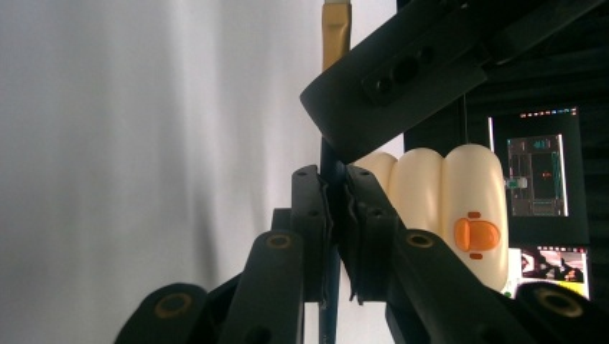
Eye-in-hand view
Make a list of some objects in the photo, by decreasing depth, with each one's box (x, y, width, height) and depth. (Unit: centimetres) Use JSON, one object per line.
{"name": "computer monitor", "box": [488, 106, 101, 141], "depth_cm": 144.8}
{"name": "computer monitor", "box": [503, 245, 87, 53], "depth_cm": 141.8}
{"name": "cream plastic object", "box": [388, 148, 56, 88], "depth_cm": 18.8}
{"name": "cream plastic object", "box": [441, 145, 67, 146], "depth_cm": 17.1}

